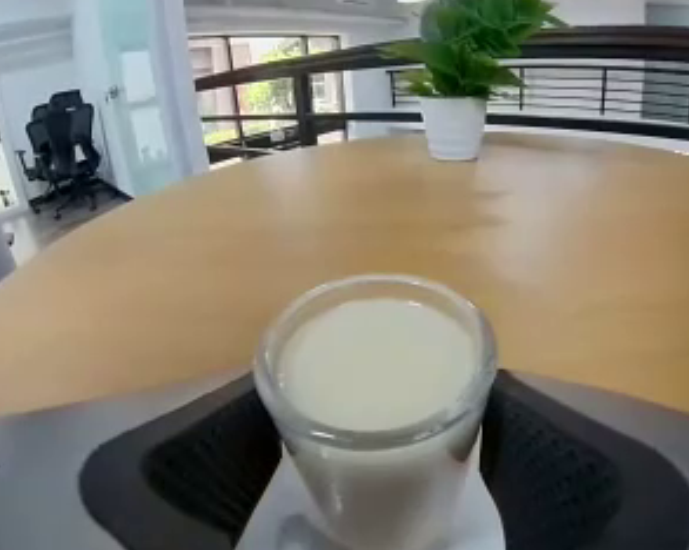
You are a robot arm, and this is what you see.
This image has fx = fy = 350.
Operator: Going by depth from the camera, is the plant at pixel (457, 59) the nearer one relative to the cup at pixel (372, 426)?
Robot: No
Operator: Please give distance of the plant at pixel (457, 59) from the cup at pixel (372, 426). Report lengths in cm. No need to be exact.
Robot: About 49 centimeters
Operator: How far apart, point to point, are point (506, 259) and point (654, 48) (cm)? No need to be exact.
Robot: About 75 centimeters
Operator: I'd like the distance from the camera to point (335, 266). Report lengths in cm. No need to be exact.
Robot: About 27 centimeters
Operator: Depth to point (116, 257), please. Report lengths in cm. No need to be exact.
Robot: About 33 centimeters
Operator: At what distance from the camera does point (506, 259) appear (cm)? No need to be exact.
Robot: About 25 centimeters
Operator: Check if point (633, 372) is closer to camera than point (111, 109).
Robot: Yes
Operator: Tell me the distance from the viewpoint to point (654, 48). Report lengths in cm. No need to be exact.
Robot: About 49 centimeters
